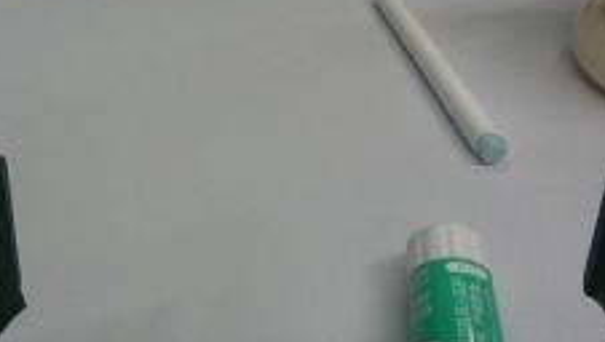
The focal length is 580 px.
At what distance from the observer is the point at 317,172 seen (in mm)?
234

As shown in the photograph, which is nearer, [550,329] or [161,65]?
[550,329]

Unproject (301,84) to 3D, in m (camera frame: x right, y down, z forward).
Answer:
(-0.001, -0.042, 0.280)

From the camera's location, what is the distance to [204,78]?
27.8 centimetres

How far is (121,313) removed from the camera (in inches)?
7.07

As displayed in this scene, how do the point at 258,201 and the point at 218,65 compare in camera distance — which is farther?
the point at 218,65

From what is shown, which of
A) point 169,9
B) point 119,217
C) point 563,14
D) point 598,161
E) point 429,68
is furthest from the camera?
point 563,14

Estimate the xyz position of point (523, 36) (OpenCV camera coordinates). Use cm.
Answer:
(12.0, -7.4, 32.9)

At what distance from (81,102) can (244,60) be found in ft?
0.276

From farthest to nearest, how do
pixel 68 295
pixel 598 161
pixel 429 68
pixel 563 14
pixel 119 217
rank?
pixel 563 14 → pixel 429 68 → pixel 598 161 → pixel 119 217 → pixel 68 295

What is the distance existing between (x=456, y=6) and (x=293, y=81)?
0.130m

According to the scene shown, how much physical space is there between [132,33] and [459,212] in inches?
7.58

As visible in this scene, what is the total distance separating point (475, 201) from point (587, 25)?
0.125m

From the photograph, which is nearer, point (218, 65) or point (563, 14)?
point (218, 65)

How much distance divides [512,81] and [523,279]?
0.124m

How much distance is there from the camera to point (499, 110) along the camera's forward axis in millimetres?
275

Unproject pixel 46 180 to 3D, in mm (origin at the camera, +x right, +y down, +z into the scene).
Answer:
(-101, 4, 219)

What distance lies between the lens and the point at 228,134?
0.248 meters

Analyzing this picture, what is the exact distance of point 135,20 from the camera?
0.316 m

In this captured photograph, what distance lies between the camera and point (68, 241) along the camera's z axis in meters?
0.198

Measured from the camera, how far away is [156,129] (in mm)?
247

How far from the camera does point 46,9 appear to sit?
319mm

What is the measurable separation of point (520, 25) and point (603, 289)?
27.7cm
